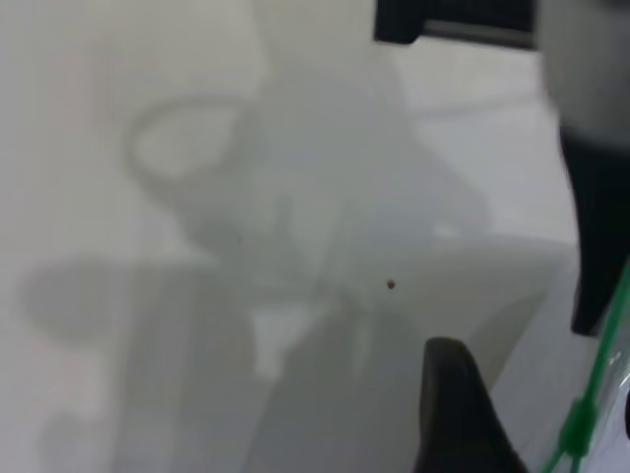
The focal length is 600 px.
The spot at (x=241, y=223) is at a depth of 0.286 m.
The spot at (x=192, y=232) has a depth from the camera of 0.279 m.
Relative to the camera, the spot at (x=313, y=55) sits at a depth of 0.309 m.
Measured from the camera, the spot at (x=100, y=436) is 0.255 m away.
